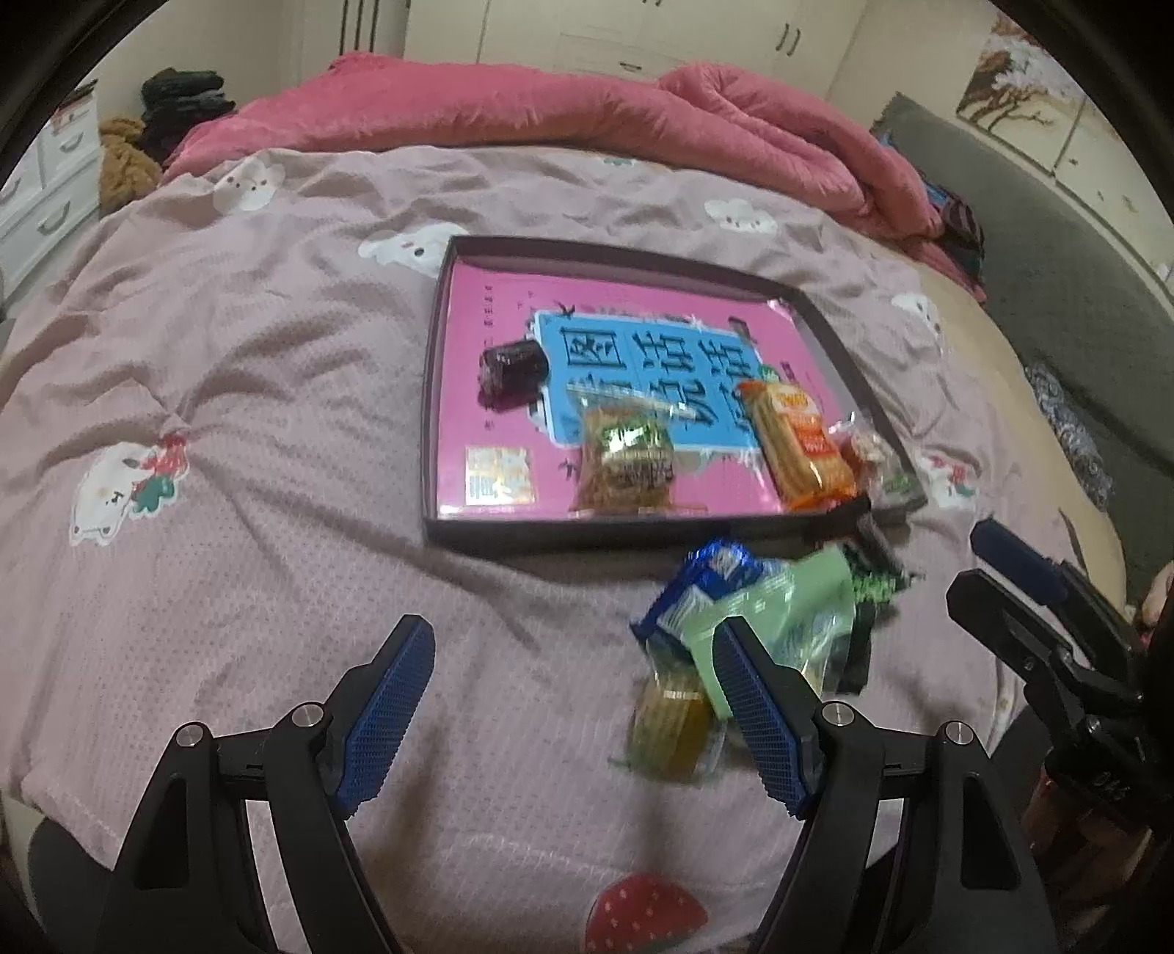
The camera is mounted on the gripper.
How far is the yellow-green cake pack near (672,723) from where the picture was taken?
Roughly 15.0 centimeters
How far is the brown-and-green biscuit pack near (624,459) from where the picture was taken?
Roughly 20.0 centimeters
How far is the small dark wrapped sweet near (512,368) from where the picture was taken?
Roughly 22.3 centimeters
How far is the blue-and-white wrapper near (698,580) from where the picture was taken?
Roughly 18.5 centimeters
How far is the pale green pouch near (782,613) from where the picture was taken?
Roughly 15.0 centimeters
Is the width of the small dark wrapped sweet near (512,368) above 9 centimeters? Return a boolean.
False
